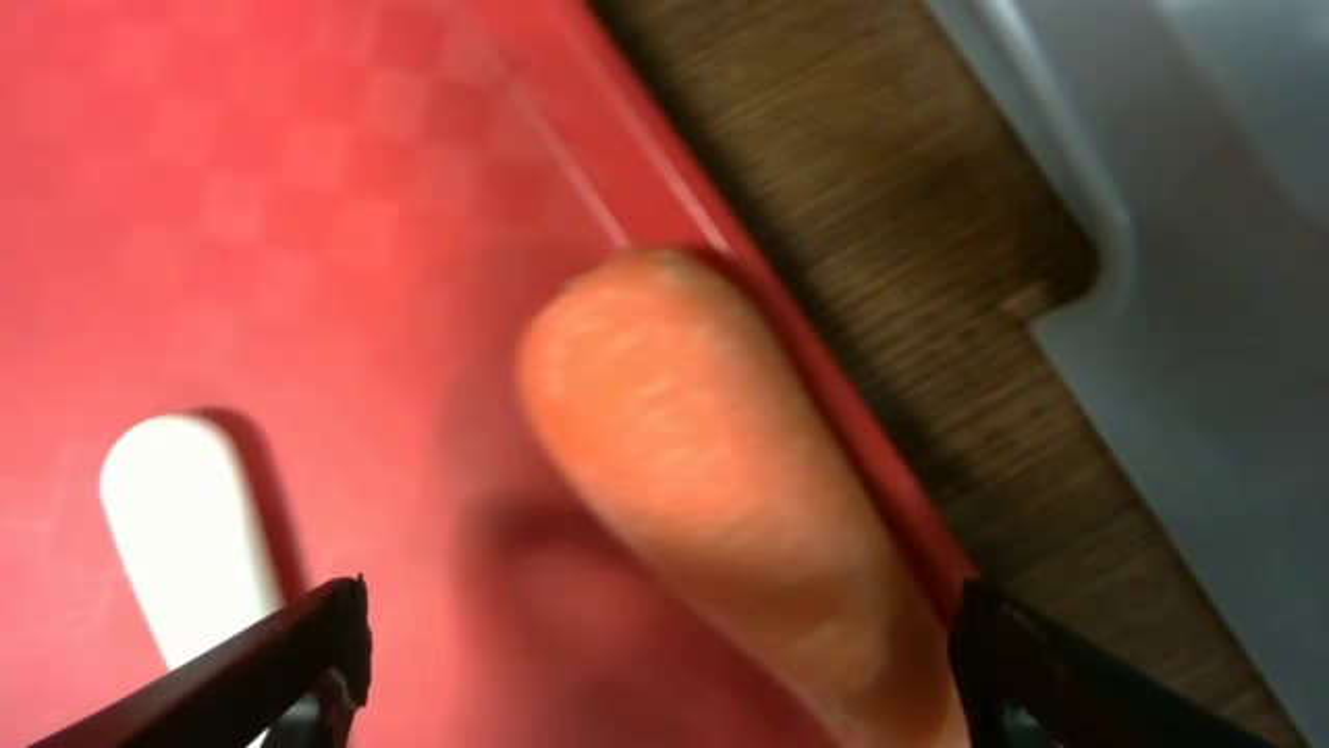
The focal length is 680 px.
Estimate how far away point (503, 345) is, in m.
0.123
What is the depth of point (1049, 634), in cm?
7.5
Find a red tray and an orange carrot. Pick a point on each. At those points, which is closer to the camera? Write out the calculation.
Red tray: at (320, 177), depth: about 12.4 cm
Orange carrot: at (680, 426), depth: about 9.1 cm
Depths: 9.1 < 12.4
Closer to the camera: orange carrot
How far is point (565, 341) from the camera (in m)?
0.090
